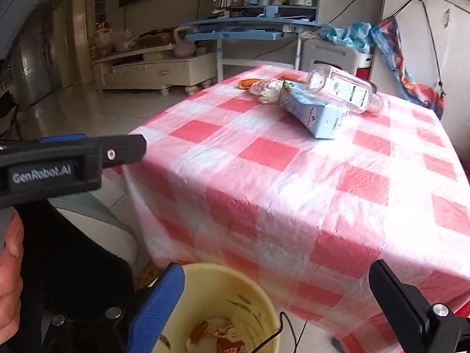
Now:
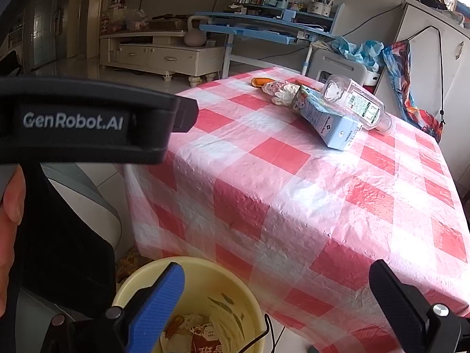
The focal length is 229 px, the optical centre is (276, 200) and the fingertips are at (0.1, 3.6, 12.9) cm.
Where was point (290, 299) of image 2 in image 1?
[301, 293]
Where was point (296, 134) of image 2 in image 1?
[285, 129]
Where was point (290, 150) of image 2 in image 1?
[279, 147]
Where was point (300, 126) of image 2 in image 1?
[289, 121]
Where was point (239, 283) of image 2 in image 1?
[250, 282]
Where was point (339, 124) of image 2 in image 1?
[323, 114]
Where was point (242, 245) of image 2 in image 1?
[244, 246]
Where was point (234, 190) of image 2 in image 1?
[224, 195]
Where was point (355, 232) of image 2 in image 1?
[346, 220]
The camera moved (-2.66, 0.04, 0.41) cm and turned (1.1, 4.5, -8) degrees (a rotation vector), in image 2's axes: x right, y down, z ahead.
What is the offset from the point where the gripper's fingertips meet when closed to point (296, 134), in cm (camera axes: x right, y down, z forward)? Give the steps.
Same point in image 1: (285, 129)
Lens distortion: small
Without the rotation = (285, 129) rotated by (-1.1, -4.5, 8) degrees = (276, 135)
Parallax in x = 276 - 296 = -20 px
Pixels from centre = 276 - 276 = 0 px
Depth = (focal length * move right - pixels from centre * move ahead) / parallax = (229 * (-2.66) - 0 * 0.41) / (-20) = (-609.14 - 0) / (-20) = -609.14 / (-20) = 30.5 cm
Right of the camera ≈ 2.8 cm
Down from the camera ≈ -9.1 cm
Offset = (right, down, depth) - fingertips = (2.8, -9.1, 30.5) - (0.1, 3.6, 12.9) = (2.7, -12.7, 17.6) cm
Is that point where the fingertips would close? no
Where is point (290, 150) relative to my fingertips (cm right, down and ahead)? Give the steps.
Same point in image 1: (279, 147)
Lens distortion: small
Without the rotation = (279, 147) rotated by (-1.1, -4.5, 8) degrees = (268, 151)
Parallax in x = 268 - 290 = -22 px
Pixels from centre = 268 - 276 = -8 px
Depth = (focal length * move right - pixels from centre * move ahead) / parallax = (229 * (-2.66) - (-8) * 0.41) / (-22) = (-609.14 - (-3.28)) / (-22) = -605.86 / (-22) = 27.5 cm
Right of the camera = (x - centre x) * depth / focal length = (290 - 276) * 27.5 / 229 = 1.7 cm
Down from the camera = (y - centre y) * depth / focal length = (150 - 200) * 27.5 / 229 = -6.0 cm
Offset = (right, down, depth) - fingertips = (1.7, -6.0, 27.5) - (0.1, 3.6, 12.9) = (1.6, -9.6, 14.6) cm
Is that point where the fingertips would close? no
